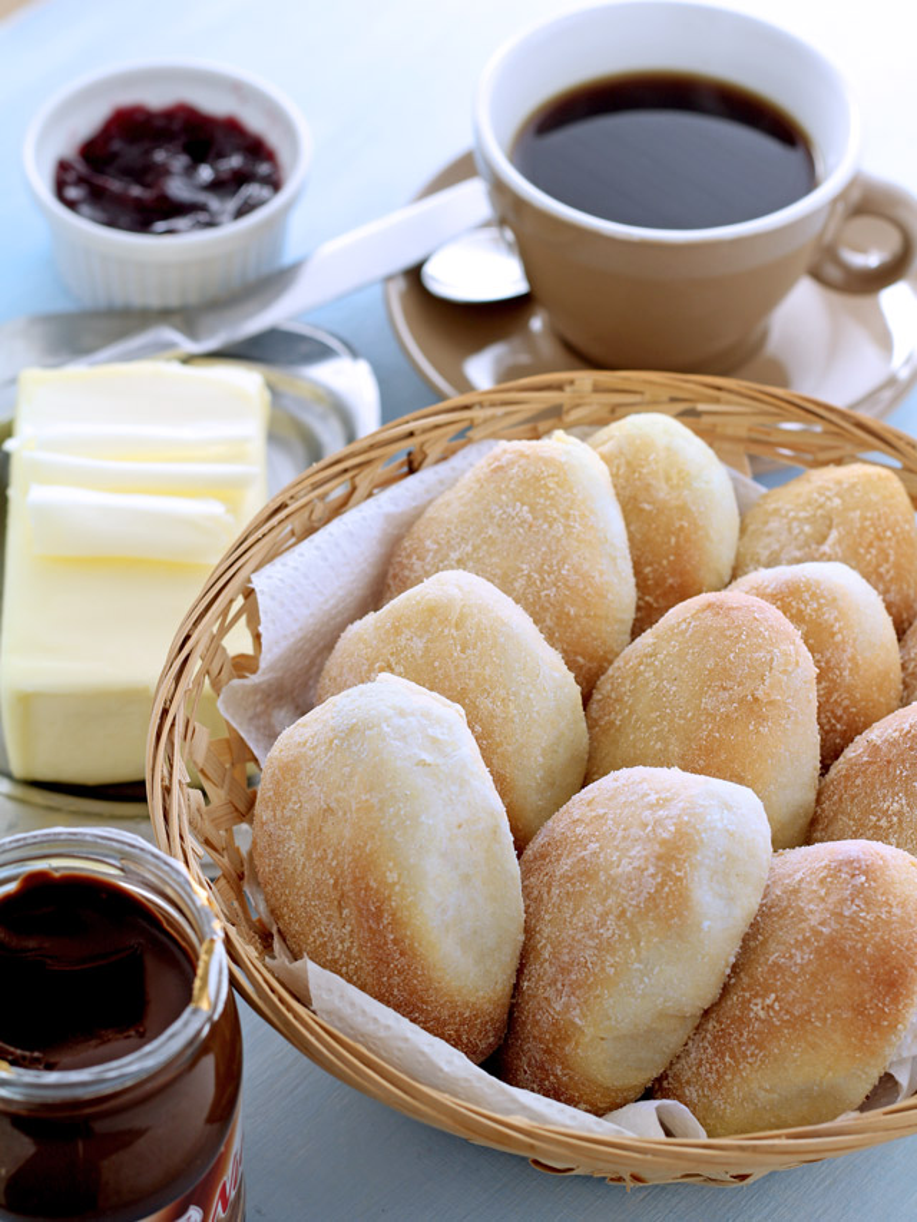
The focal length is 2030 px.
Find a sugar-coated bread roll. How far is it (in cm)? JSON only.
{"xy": [396, 858], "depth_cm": 41.3}
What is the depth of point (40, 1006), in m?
0.382
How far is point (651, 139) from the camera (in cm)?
58.4
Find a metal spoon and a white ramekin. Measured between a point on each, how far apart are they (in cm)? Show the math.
Metal spoon: at (476, 268), depth ~ 61.0 cm
White ramekin: at (164, 252), depth ~ 59.1 cm
Difference across the image ~ 9.1 cm
Depth difference = 61.0 - 59.1 = 1.9 cm
Distance = sqrt(difference across the image**2 + depth difference**2) = sqrt(9.1**2 + 1.9**2) = 9.3 cm
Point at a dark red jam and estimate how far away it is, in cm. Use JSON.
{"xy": [168, 171], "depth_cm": 60.6}
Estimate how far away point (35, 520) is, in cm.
53.3
